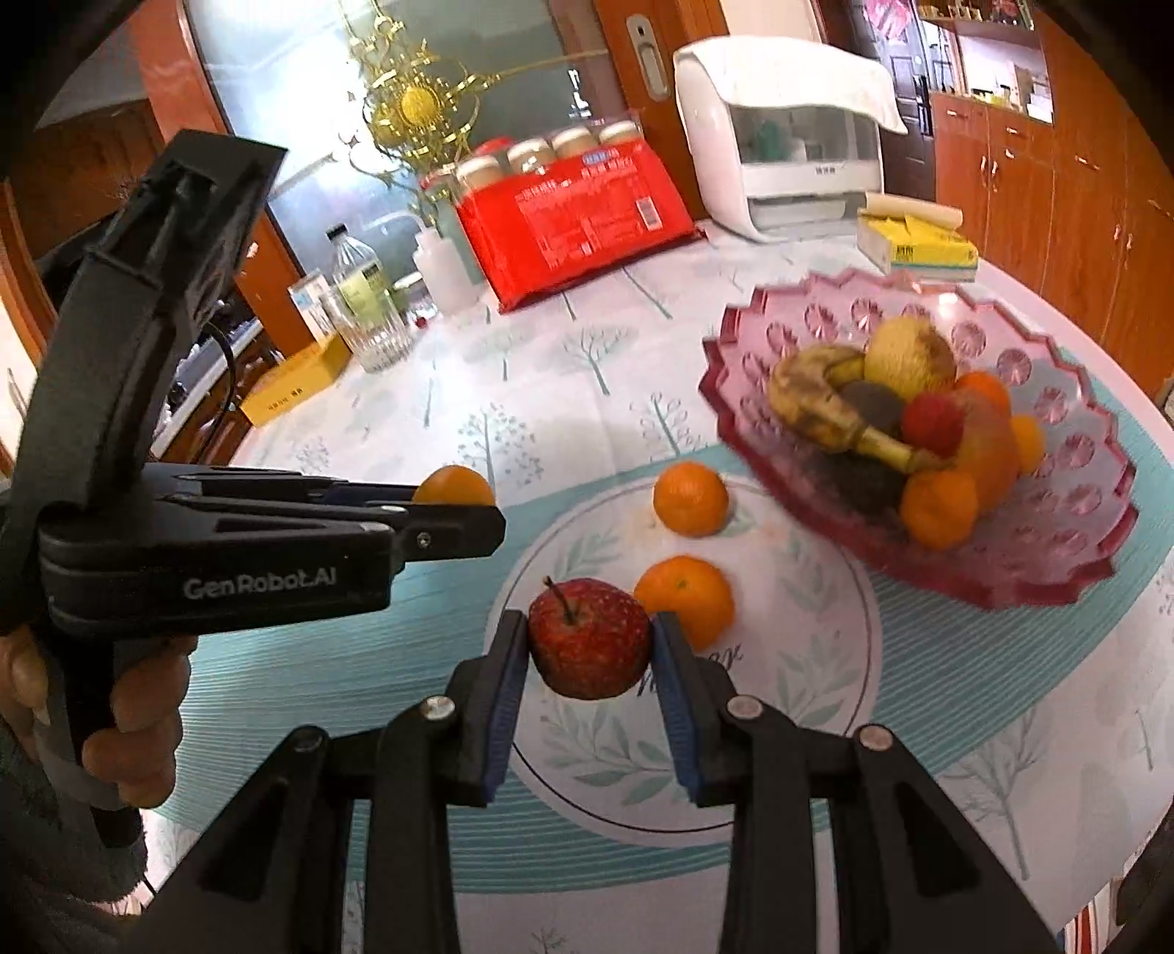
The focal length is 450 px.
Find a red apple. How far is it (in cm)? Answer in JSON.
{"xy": [589, 639], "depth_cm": 11.0}
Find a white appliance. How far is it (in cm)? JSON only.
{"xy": [778, 147], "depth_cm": 38.5}
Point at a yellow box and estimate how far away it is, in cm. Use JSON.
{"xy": [918, 243], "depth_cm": 33.3}
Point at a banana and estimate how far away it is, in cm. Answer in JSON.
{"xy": [822, 404], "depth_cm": 18.1}
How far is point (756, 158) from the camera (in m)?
0.394
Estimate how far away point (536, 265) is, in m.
0.479
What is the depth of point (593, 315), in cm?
45.3
